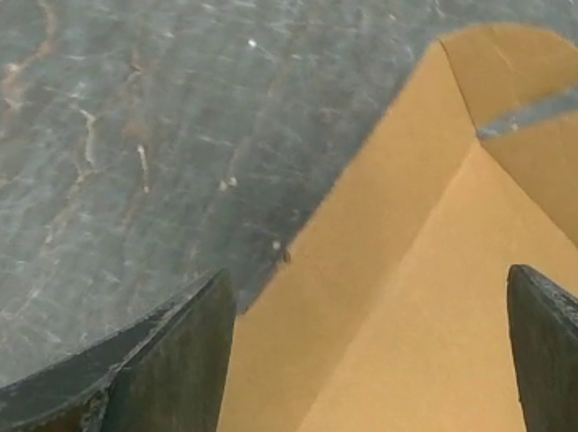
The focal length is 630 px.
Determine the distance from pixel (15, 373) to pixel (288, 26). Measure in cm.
28.9 centimetres
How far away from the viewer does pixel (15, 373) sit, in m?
0.392 metres
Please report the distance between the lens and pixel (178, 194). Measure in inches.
16.7 inches
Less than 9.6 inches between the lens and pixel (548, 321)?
yes
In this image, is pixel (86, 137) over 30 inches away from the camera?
no
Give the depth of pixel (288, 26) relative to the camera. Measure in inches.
18.2 inches
